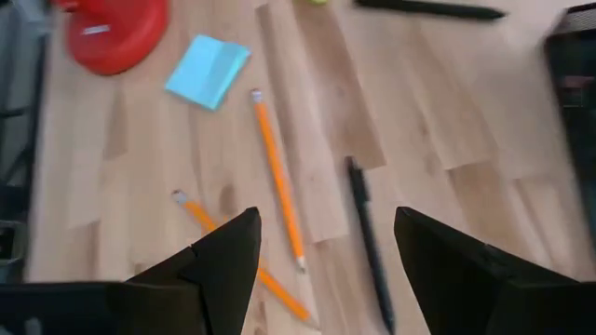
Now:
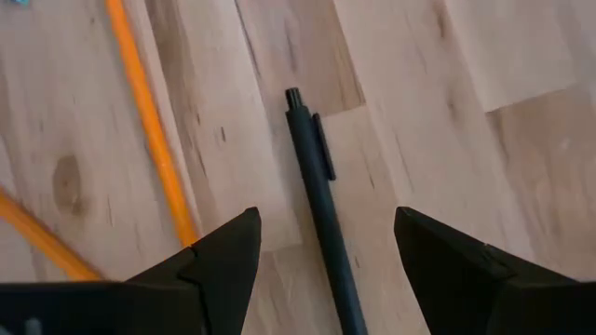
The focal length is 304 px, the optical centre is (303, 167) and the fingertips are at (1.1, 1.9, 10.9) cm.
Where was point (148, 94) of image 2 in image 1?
[275, 153]
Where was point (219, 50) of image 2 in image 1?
[311, 134]
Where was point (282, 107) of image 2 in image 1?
[343, 164]
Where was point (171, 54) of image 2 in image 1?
[287, 134]
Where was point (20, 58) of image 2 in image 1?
[209, 136]
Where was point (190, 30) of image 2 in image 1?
[297, 123]
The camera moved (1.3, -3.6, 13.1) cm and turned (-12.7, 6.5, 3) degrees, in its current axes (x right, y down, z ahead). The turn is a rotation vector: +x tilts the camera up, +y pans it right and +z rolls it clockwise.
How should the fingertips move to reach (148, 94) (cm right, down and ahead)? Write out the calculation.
Same point in image 1: (275, 153)
Lens distortion: small
Corrected for the turn = (275, 153) rotated by (12.7, -6.5, -3) degrees = (235, 85)
Disparity in x = 235 - 148 = 87 px
Pixels from centre = 235 - 303 = -68 px
Depth = (focal length × move right - pixels from centre × move ahead) / disparity = (304 × 1.3 - (-68) × 13.1) / 87 = (395.2 - (-890.8)) / 87 = 1286 / 87 = 14.8 cm
Right of the camera = (x - centre x) × depth / focal length = (148 - 303) × 14.8 / 304 = -7.5 cm
Down from the camera = (y - centre y) × depth / focal length = (94 - 167) × 14.8 / 304 = -3.6 cm
From the fingertips = (right, down, depth) - fingertips = (-7.5, -3.6, 14.8) - (1.1, 1.9, 10.9) = (-8.6, -5.5, 3.9) cm
Is that point where the fingertips would close? no
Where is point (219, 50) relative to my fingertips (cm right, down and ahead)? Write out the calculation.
Same point in image 1: (311, 134)
Lens distortion: small
Corrected for the turn = (311, 134) rotated by (12.7, -6.5, -3) degrees = (272, 63)
Disparity in x = 272 - 219 = 53 px
Pixels from centre = 272 - 303 = -31 px
Depth = (focal length × move right - pixels from centre × move ahead) / disparity = (304 × 1.3 - (-31) × 13.1) / 53 = (395.2 - (-406.1)) / 53 = 801.3 / 53 = 15.1 cm
Right of the camera = (x - centre x) × depth / focal length = (219 - 303) × 15.1 / 304 = -4.2 cm
Down from the camera = (y - centre y) × depth / focal length = (50 - 167) × 15.1 / 304 = -5.8 cm
From the fingertips = (right, down, depth) - fingertips = (-4.2, -5.8, 15.1) - (1.1, 1.9, 10.9) = (-5.3, -7.7, 4.2) cm
Is that point where the fingertips would close? no
